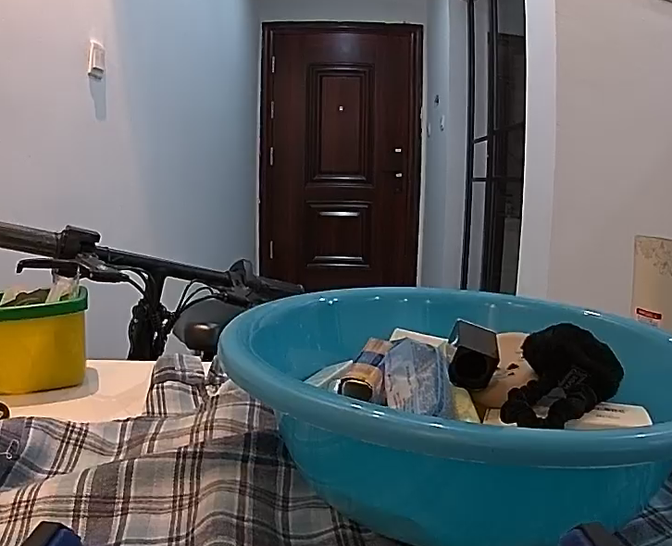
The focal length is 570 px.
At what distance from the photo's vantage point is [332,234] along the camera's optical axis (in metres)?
4.315

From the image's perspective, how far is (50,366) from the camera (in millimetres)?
496

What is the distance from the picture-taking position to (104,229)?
4.757 feet

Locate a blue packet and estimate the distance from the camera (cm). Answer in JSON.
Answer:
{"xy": [416, 380], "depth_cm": 33.7}

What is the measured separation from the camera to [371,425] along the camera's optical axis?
0.223 meters

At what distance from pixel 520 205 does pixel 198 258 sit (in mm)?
1437

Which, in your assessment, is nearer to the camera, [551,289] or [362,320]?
[362,320]

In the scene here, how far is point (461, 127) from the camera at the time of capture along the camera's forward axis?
3.346 metres

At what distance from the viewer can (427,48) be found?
398.6 centimetres

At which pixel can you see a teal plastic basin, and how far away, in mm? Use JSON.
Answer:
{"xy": [472, 477], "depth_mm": 233}

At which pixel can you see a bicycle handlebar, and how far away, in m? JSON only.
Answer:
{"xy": [139, 269], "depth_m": 0.743}

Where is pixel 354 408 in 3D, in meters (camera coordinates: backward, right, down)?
(-0.230, 0.008, 0.056)

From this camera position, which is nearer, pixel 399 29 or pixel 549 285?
pixel 549 285

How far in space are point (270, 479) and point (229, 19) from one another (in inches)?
120.25

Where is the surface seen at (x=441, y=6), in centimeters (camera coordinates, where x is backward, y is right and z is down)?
(-343.5, 69.3, -177.8)

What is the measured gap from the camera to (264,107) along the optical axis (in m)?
4.153

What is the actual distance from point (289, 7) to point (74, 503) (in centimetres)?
427.2

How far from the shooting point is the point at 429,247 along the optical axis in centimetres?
395.0

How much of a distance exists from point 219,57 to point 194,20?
52.2 centimetres

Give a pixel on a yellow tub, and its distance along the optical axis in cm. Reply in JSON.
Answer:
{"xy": [25, 343], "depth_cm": 47.7}

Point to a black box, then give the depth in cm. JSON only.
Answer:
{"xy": [474, 353], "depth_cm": 36.3}

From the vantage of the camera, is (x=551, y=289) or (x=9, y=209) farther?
(x=551, y=289)
